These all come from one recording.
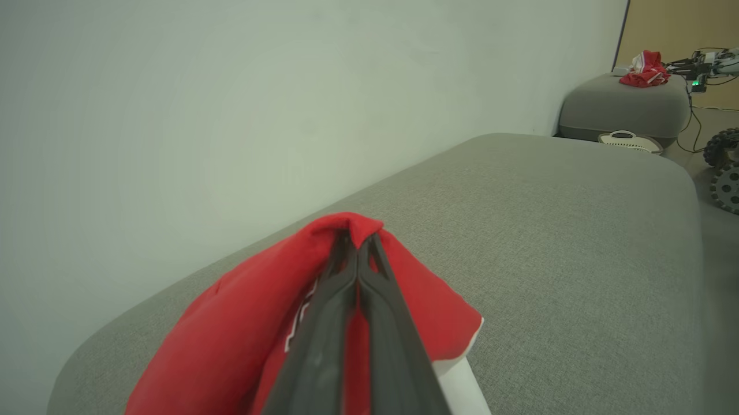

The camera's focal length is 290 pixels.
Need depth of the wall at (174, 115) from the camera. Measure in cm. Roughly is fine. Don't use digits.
thirty-five centimetres
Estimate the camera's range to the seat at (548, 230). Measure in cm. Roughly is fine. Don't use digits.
thirty-six centimetres
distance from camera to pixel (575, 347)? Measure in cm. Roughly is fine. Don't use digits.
twenty-three centimetres
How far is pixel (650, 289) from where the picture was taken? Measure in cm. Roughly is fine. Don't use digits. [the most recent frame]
twenty-seven centimetres
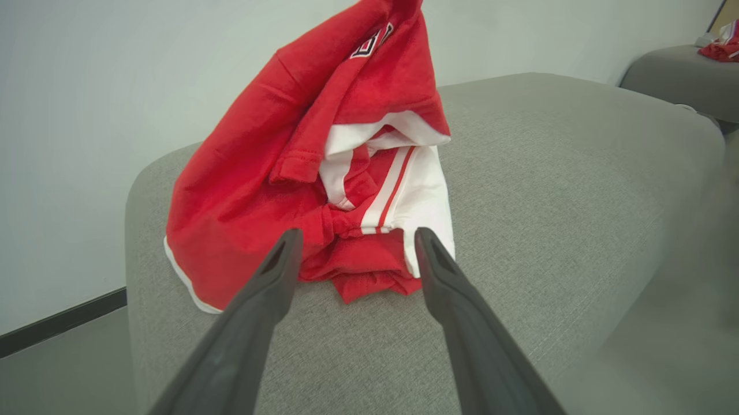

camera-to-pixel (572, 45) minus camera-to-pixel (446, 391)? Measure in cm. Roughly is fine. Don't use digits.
sixty-six centimetres
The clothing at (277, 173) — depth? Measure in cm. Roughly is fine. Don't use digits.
sixteen centimetres
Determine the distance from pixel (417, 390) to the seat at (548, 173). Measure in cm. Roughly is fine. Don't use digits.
twenty-eight centimetres
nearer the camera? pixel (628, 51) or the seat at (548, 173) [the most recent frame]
the seat at (548, 173)
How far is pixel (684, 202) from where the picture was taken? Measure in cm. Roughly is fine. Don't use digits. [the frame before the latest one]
forty centimetres
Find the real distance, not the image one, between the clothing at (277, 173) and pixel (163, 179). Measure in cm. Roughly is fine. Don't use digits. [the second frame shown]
twenty-three centimetres
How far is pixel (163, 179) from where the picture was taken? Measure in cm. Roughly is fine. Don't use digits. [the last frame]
thirty-one centimetres
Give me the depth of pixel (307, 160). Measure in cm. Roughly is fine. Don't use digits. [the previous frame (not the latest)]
forty-nine centimetres
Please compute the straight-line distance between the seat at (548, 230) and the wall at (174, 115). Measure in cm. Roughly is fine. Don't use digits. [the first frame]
forty-nine centimetres
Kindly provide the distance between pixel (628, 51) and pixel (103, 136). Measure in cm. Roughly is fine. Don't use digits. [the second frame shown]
one hundred fifty-four centimetres
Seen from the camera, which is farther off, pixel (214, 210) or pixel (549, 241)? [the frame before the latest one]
pixel (214, 210)
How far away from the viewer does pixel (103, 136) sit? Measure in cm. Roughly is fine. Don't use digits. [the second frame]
forty-three centimetres
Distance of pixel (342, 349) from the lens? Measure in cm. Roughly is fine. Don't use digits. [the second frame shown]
seventeen centimetres
